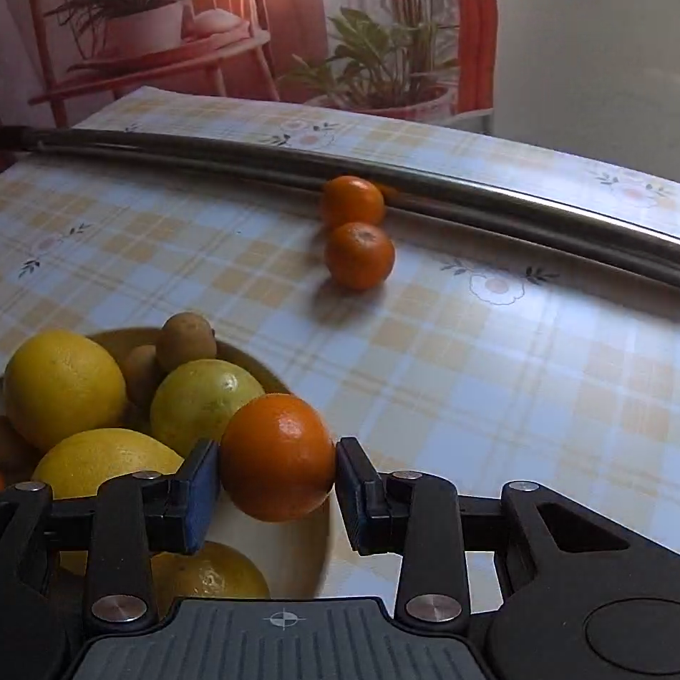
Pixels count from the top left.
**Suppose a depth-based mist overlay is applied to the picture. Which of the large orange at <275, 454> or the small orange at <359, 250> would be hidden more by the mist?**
The small orange

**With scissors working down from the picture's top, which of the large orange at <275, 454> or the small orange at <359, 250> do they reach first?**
The small orange

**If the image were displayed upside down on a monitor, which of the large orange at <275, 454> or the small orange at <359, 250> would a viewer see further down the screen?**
The small orange

